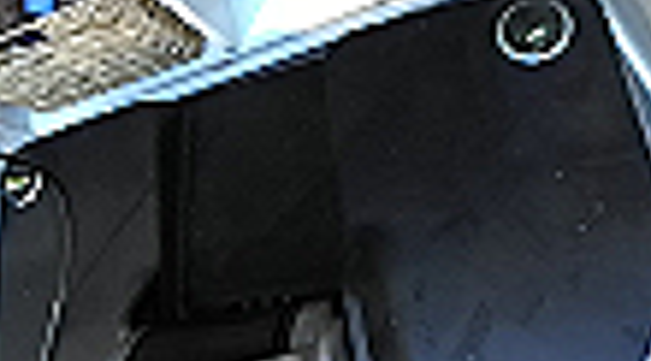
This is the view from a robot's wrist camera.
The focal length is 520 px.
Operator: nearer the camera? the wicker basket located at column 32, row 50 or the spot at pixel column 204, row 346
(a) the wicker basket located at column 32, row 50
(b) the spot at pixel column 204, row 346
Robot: b
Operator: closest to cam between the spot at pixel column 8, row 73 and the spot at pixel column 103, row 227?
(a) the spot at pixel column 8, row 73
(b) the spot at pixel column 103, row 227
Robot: b
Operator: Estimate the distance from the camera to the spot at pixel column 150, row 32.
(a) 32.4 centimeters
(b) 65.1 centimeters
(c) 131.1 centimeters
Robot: b
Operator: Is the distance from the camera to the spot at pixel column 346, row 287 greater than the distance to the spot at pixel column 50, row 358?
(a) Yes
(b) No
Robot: b
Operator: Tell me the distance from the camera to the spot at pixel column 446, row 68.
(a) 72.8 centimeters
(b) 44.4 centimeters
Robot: b
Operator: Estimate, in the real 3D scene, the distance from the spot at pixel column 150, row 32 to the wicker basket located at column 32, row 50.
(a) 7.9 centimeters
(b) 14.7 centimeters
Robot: b
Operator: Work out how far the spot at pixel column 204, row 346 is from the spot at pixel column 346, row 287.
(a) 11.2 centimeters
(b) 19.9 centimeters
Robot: a
